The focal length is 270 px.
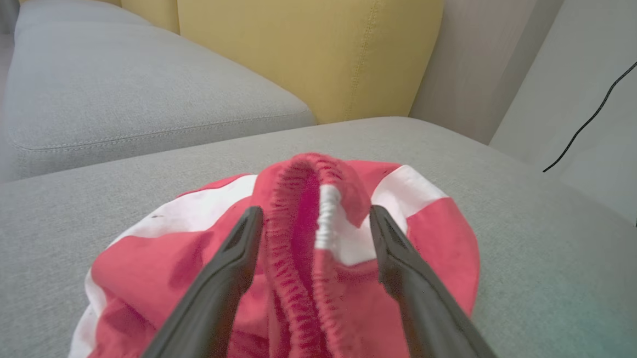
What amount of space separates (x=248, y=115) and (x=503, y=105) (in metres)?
0.714

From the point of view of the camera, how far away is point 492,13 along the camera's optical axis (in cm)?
64.7

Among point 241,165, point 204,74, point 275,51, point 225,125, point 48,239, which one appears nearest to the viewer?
point 48,239

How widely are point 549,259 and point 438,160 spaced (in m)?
0.185

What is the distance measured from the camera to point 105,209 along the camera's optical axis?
0.668ft

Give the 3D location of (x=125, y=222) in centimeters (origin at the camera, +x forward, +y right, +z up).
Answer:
(19.4, -14.5, -3.3)

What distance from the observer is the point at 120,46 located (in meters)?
0.741

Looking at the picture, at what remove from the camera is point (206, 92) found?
54.6cm

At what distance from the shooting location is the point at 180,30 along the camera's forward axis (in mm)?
1258

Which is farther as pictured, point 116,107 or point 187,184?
point 116,107

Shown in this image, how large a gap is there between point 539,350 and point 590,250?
19.0 centimetres

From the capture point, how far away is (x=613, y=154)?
0.683m

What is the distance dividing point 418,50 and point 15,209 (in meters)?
0.775

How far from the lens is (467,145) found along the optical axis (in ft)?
1.666

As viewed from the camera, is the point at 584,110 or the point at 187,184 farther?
the point at 584,110

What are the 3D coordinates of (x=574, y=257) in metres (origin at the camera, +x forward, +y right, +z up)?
(0.268, 0.268, -0.082)

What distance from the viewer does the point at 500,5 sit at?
2.077 ft
